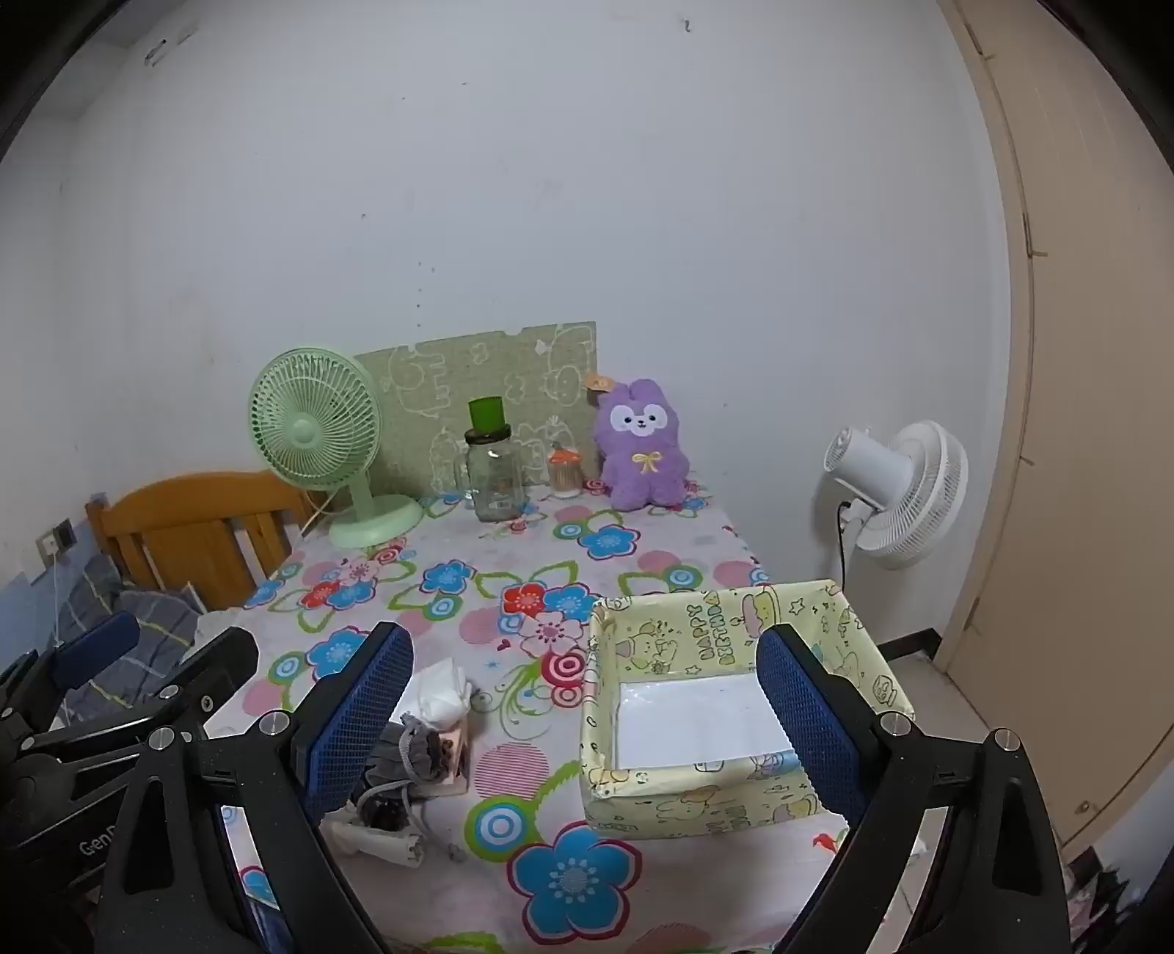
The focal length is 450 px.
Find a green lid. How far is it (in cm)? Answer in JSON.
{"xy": [486, 412], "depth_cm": 64.5}
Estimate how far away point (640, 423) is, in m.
0.70
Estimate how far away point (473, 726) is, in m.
0.34
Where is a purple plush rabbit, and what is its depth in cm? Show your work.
Position in the image: (646, 468)
Edges: (601, 451), (677, 439)
Size in the image = sqrt((677 - 601)**2 + (451 - 439)**2) = 77 px
Actual size ~ 12.2 cm
Distance from the camera = focal length * actual size / size in the image = 450 * 12.2 / 77 = 71.3 cm
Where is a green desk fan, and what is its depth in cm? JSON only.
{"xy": [315, 422], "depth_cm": 52.9}
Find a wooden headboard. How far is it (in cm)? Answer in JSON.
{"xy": [193, 505], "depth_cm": 75.6}
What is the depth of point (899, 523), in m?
0.64
